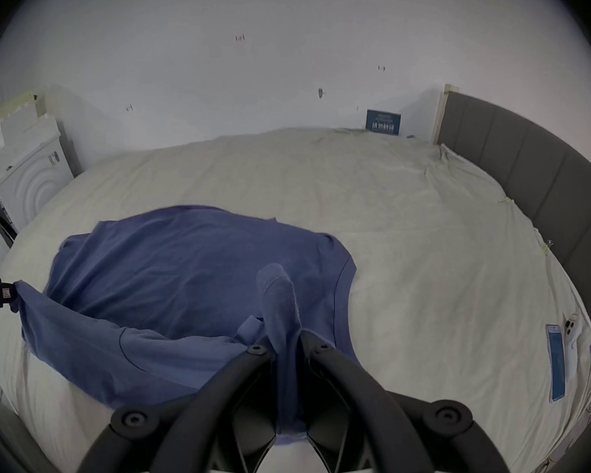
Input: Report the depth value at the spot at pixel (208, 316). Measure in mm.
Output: 213 millimetres
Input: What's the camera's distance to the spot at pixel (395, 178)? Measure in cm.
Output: 47.0 centimetres
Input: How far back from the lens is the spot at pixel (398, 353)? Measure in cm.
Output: 18.8 centimetres
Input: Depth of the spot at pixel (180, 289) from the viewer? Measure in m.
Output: 0.235 metres
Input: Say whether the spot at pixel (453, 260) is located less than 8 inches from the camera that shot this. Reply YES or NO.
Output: NO
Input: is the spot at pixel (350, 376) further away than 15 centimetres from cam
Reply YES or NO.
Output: NO
